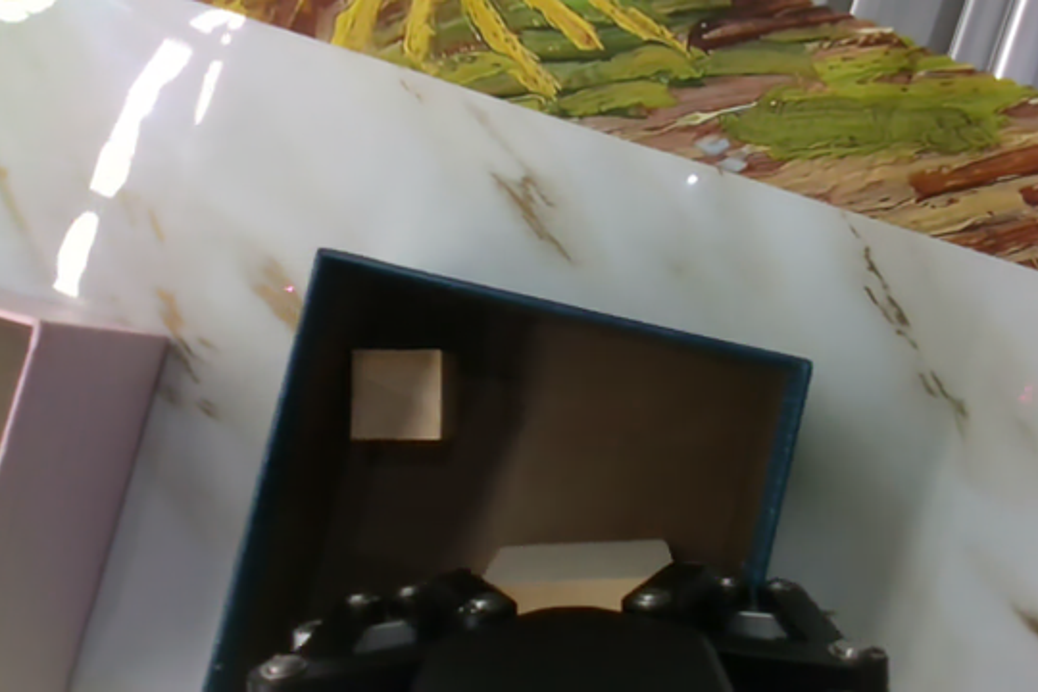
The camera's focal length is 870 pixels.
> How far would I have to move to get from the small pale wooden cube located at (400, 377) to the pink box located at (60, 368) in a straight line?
101 mm
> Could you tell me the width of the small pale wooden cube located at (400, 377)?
32 mm
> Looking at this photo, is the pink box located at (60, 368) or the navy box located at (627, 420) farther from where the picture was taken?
the navy box
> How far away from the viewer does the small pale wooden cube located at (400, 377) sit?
288 mm
